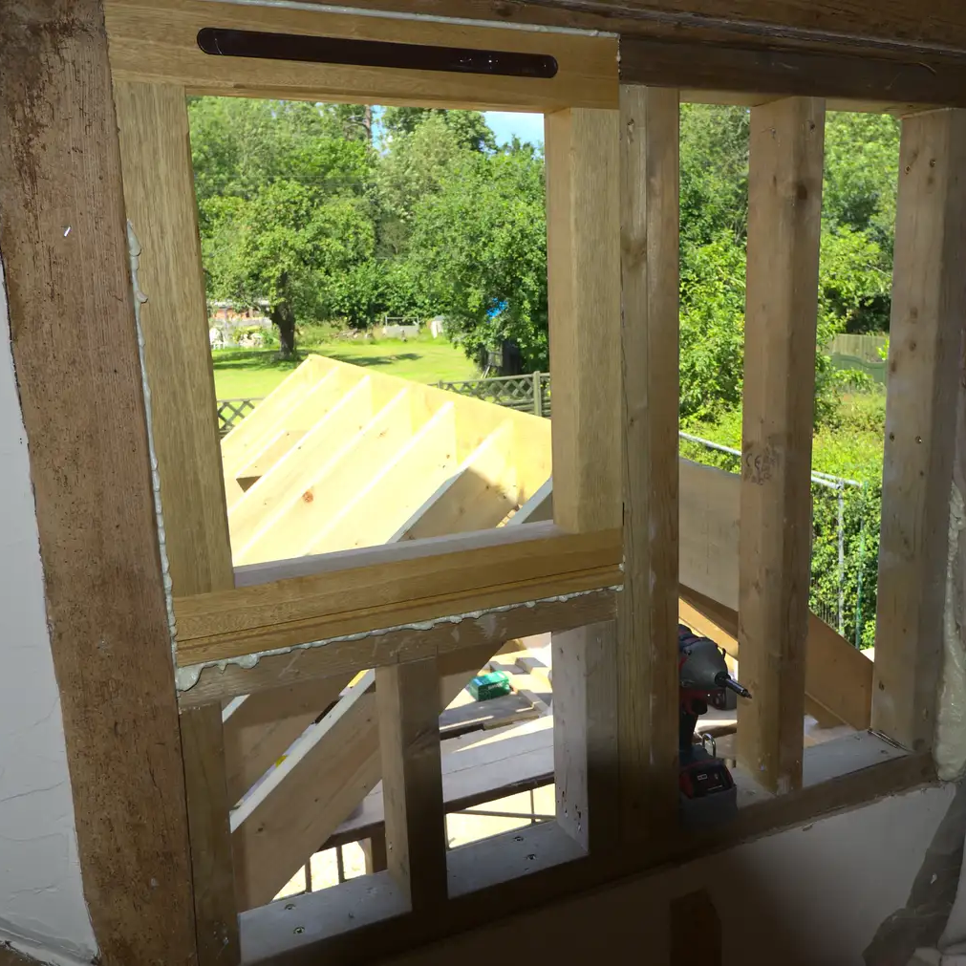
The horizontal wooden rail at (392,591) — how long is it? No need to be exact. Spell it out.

Forty-seven centimetres.

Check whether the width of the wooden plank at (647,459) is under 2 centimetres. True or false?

False.

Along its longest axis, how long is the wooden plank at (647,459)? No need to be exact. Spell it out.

Eighty-eight centimetres.

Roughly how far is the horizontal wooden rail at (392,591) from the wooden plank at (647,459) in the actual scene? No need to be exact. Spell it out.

Thirty-four centimetres.

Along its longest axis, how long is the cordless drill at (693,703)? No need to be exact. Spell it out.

Twenty-five centimetres.

